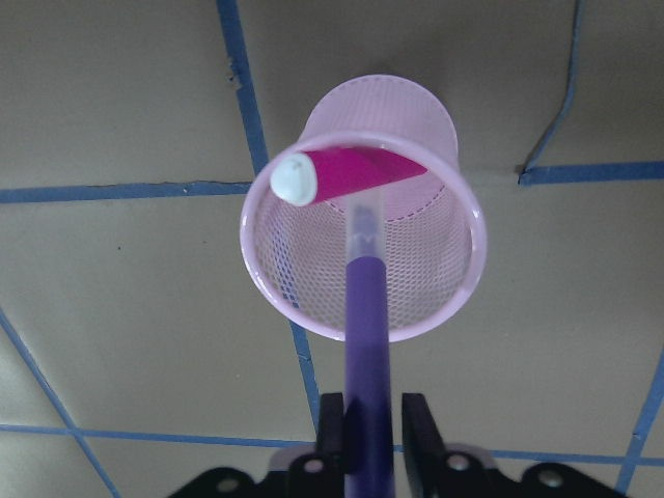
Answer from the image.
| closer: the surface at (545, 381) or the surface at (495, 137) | the surface at (495, 137) |
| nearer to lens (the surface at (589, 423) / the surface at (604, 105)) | the surface at (604, 105) |
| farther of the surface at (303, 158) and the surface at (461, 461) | the surface at (303, 158) |
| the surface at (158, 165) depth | 0.282 m |
